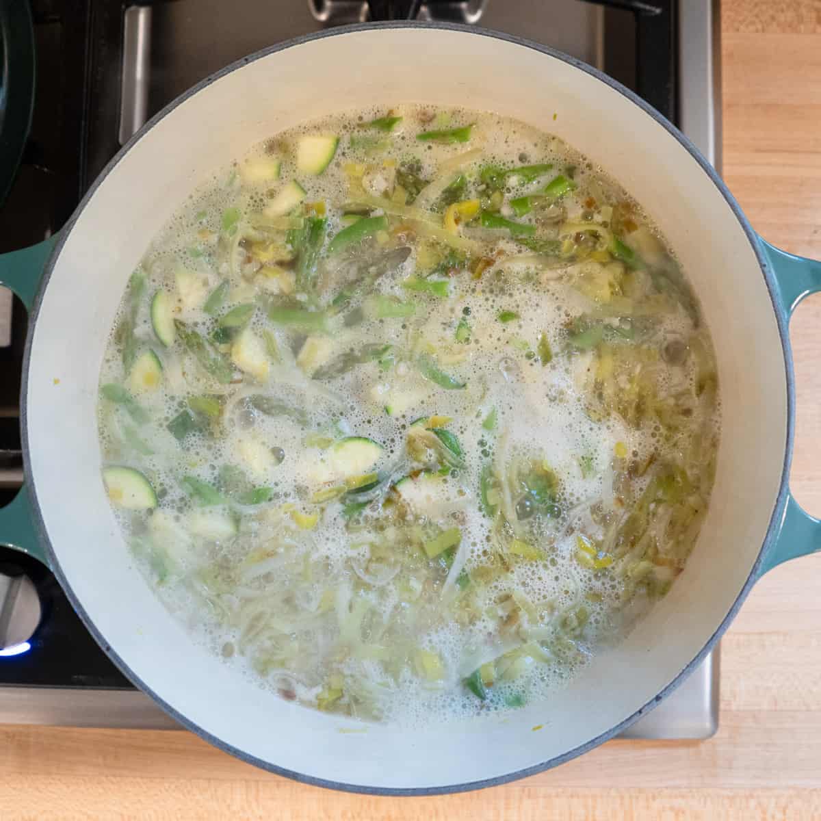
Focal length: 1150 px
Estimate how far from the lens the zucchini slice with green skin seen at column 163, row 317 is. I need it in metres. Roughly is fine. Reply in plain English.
The distance from the camera to the zucchini slice with green skin seen at column 163, row 317 is 0.44 meters.
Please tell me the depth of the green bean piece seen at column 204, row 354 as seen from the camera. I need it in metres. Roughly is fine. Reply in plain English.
The camera sees the green bean piece seen at column 204, row 354 at a depth of 0.44 meters.
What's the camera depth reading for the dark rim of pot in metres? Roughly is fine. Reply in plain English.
The dark rim of pot has a depth from the camera of 0.38 meters.
